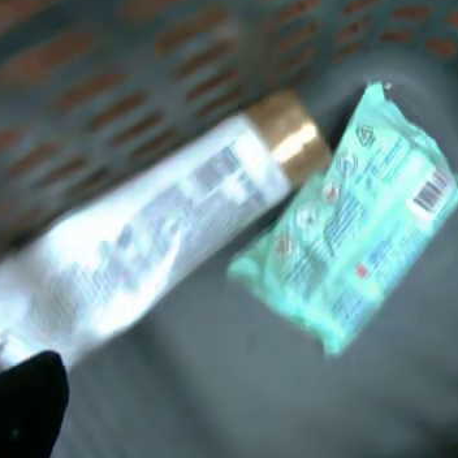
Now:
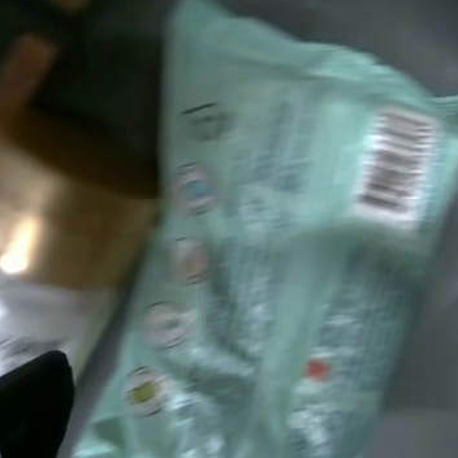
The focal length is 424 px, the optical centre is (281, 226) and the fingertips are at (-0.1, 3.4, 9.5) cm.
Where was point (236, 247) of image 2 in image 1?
[349, 197]
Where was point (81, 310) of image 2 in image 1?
[280, 191]
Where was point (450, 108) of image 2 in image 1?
out of view
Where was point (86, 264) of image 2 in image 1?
[299, 171]
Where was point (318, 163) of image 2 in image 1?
[401, 176]
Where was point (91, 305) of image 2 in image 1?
[283, 191]
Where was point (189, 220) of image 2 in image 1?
[338, 176]
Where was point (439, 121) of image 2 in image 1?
[454, 182]
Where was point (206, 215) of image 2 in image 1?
[345, 177]
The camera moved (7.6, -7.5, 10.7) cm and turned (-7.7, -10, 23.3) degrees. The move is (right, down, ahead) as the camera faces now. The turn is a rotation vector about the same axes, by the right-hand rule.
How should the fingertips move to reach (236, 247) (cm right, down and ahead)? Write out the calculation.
Same point in image 1: (349, 197)
Lens distortion: small
With the camera's turn undone = (349, 197) rotated by (7.7, 10, -23.3) degrees = (398, 96)
Shift in x = 398 − 236 = 162 px
Pixels from centre = 398 − 281 = 117 px
Depth = (focal length × move right − pixels from centre × move ahead) / shift = (424 × 7.6 − 117 × 10.7) / 162 = (3222.4 − 1251.9) / 162 = 1970.5 / 162 = 12.2 cm
Right of the camera = (x − centre x) × depth / focal length = (236 − 281) × 12.2 / 424 = -1.3 cm
Down from the camera = (y − centre y) × depth / focal length = (247 − 226) × 12.2 / 424 = 0.6 cm
Offset = (right, down, depth) − fingertips = (-1.3, 0.6, 12.2) − (-0.1, 3.4, 9.5) = (-1.2, -2.8, 2.7) cm
Would the fingertips close on that exact spot? no
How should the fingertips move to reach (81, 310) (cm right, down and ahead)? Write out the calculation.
Same point in image 1: (280, 191)
Lens distortion: small
With the camera's turn undone = (280, 191) rotated by (7.7, 10, -23.3) degrees = (327, 122)
Shift in x = 327 − 81 = 246 px
Pixels from centre = 327 − 281 = 46 px
Depth = (focal length × move right − pixels from centre × move ahead) / shift = (424 × 7.6 − 46 × 10.7) / 246 = (3222.4 − 492.2) / 246 = 2730.2 / 246 = 11.1 cm
Right of the camera = (x − centre x) × depth / focal length = (81 − 281) × 11.1 / 424 = -5.2 cm
Down from the camera = (y − centre y) × depth / focal length = (310 − 226) × 11.1 / 424 = 2.2 cm
Offset = (right, down, depth) − fingertips = (-5.2, 2.2, 11.1) − (-0.1, 3.4, 9.5) = (-5.1, -1.2, 1.6) cm
Would the fingertips close on that exact spot? no
